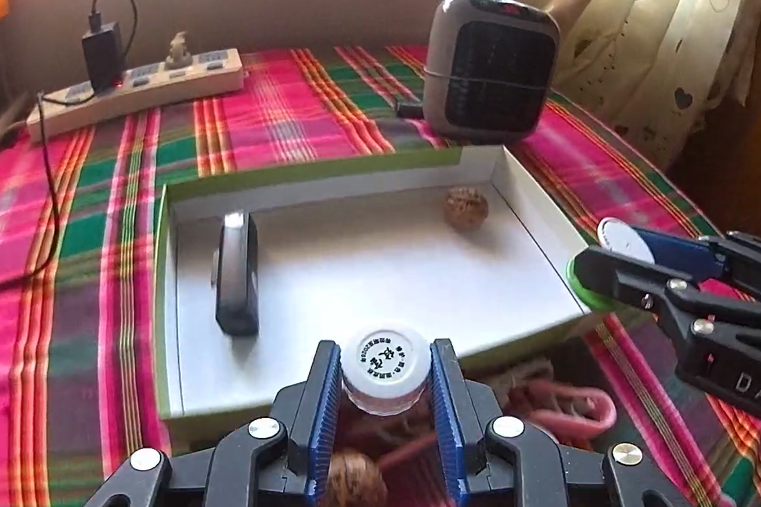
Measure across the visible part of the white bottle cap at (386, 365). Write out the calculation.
Real size ≈ 2.8 cm
Opposite edges: (380, 323), (393, 414)
Size in the image = √((393 - 380)² + (414 - 323)²) = 92 px
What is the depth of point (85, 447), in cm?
13.5
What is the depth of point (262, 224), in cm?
24.5
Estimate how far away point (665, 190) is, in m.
0.364
